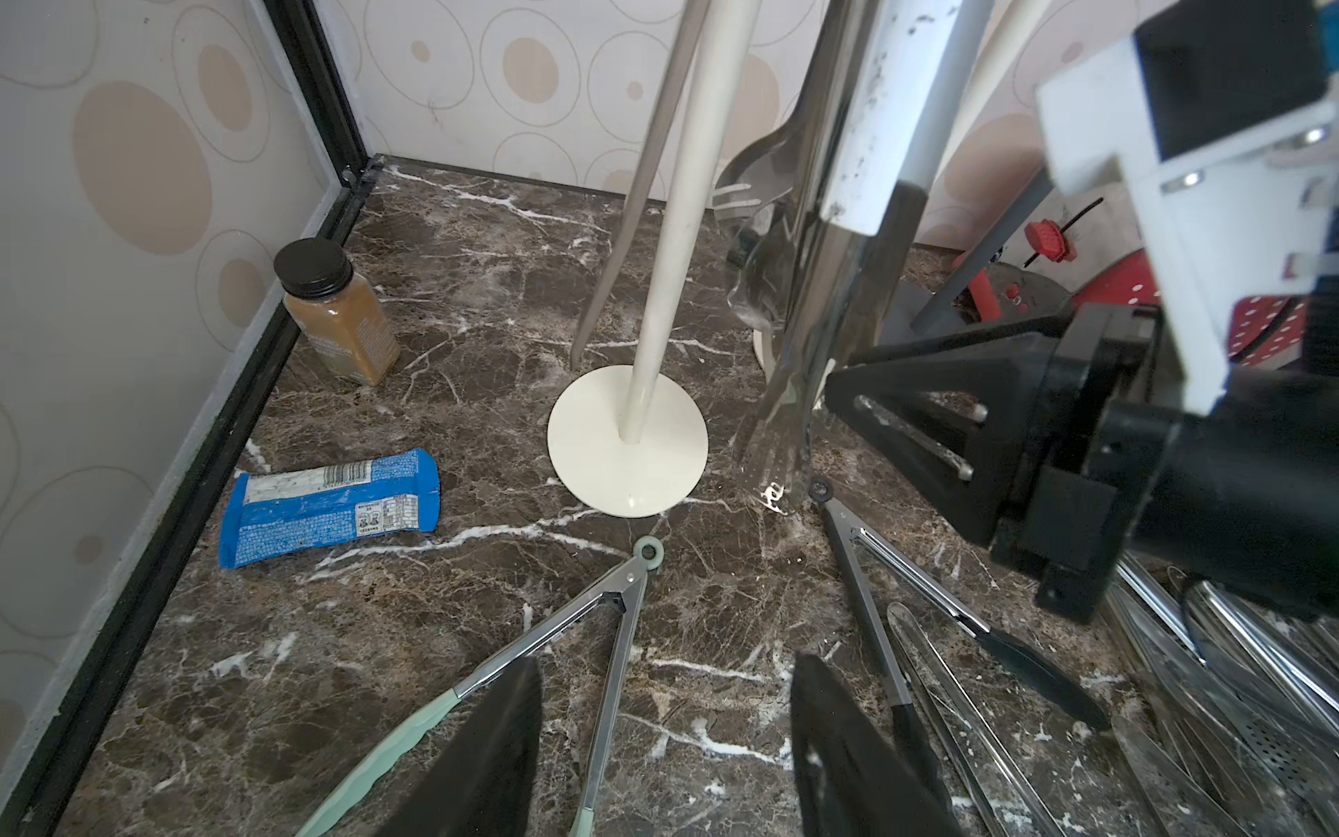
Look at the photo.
Width of the blue packet please.
Roughly 0.054 m.
Would the spice jar make it through a 0.08 m-wide passage? (Y/N)
Y.
Where along the depth axis is the spice jar, counting from the camera?
Roughly 0.321 m.
What's the range from the camera to the blue packet?
Roughly 0.328 m.
